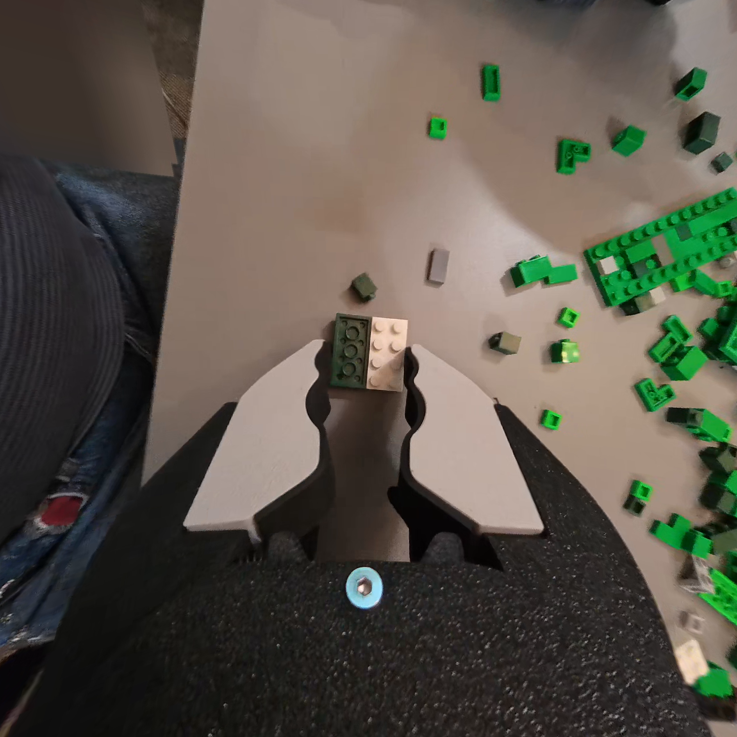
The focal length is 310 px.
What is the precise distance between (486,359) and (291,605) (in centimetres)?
13.5

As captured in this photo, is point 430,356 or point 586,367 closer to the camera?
point 430,356

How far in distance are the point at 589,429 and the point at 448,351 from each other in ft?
0.274

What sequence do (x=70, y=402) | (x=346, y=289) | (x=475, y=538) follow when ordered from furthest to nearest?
(x=70, y=402) > (x=346, y=289) > (x=475, y=538)

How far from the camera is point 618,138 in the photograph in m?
0.165

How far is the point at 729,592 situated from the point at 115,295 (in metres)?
0.386

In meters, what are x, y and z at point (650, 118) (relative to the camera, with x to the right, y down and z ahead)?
(0.154, -0.137, 0.173)

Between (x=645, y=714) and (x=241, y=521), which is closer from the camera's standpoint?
(x=645, y=714)

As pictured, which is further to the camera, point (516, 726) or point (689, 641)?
point (689, 641)

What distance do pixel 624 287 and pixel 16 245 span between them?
0.978 ft

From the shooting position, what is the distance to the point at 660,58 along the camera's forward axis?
0.175m

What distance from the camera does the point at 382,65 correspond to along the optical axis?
156mm

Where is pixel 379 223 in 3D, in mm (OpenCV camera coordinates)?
(6, -70, 152)

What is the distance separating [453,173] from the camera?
158mm

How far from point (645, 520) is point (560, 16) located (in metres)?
0.269

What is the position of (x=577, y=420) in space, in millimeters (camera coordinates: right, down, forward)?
(106, 26, 159)

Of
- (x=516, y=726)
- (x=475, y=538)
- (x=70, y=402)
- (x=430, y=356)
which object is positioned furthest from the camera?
(x=70, y=402)

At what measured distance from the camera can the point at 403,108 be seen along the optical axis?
0.514 ft

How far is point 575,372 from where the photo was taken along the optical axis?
6.32 inches

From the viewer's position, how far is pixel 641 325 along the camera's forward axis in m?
0.166

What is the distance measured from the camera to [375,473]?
0.478ft

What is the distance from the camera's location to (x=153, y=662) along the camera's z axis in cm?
4.1

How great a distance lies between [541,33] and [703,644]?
329mm
